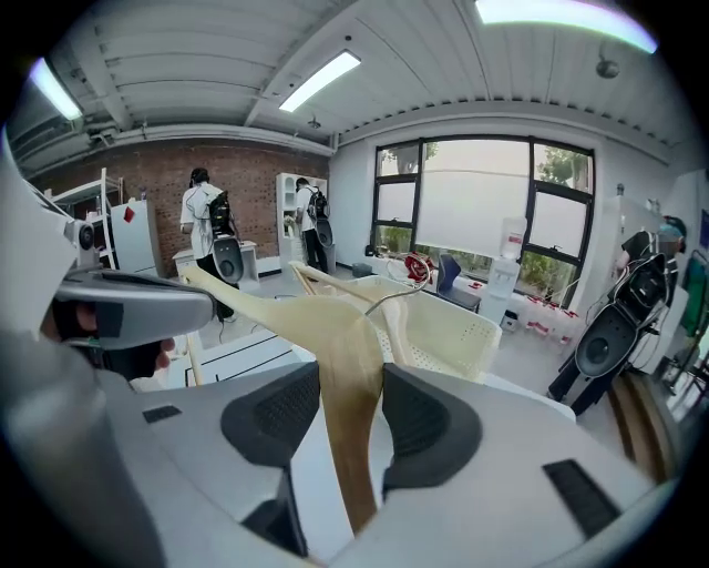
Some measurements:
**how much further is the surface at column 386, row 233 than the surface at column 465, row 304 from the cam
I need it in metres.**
1.84m

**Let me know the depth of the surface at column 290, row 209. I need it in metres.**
2.92m

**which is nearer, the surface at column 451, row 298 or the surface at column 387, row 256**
the surface at column 451, row 298

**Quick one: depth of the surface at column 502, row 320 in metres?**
1.64m

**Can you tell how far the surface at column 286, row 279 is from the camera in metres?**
3.16m

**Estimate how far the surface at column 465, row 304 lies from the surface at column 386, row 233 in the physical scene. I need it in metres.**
2.23m

